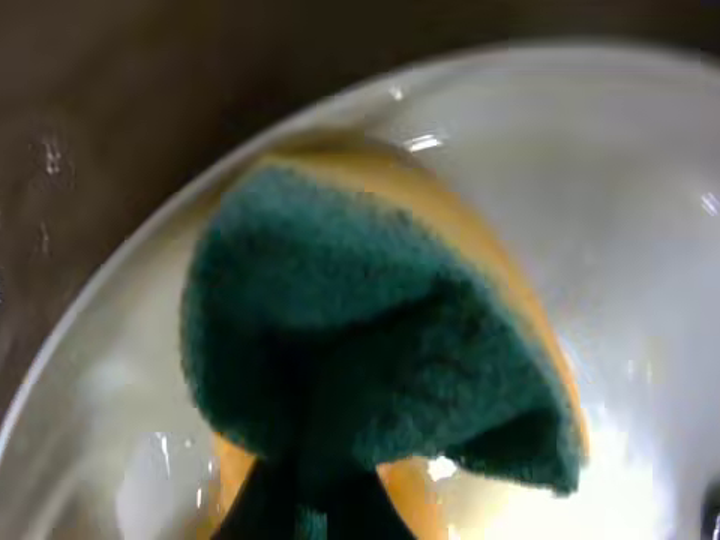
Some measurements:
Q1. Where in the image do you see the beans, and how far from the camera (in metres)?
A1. Not in view.

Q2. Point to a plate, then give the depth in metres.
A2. x=677, y=225, 0.104 metres

